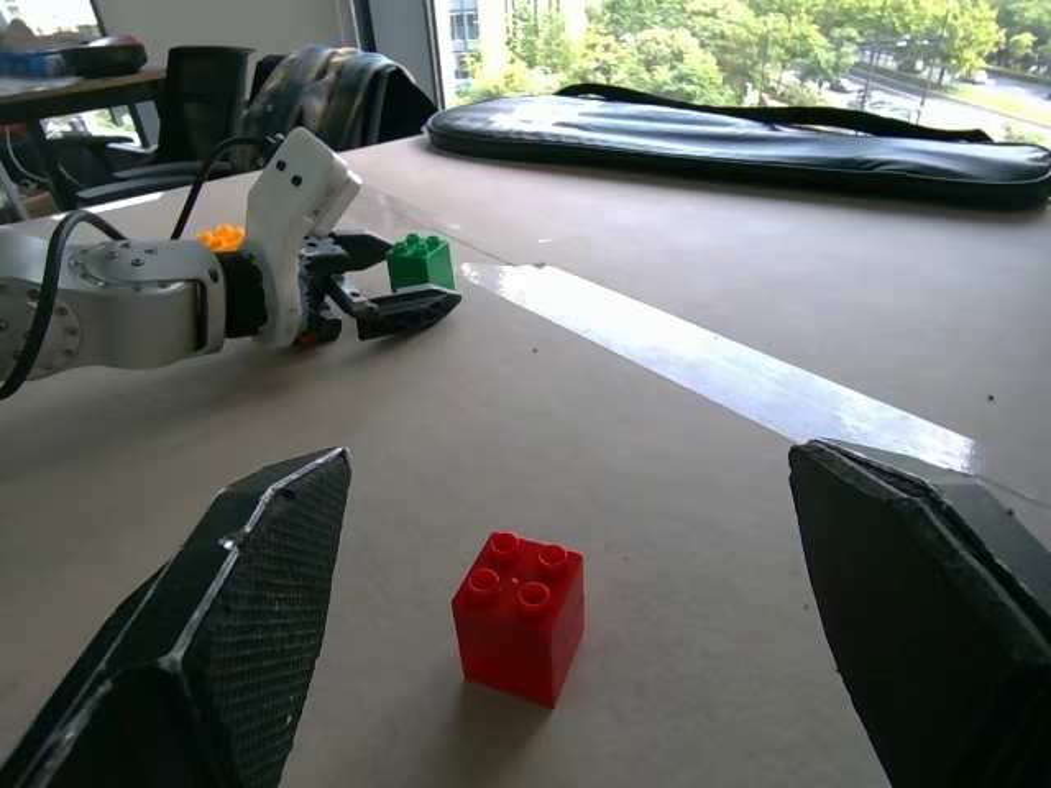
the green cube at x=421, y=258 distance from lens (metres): 0.396
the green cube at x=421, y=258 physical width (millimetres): 40
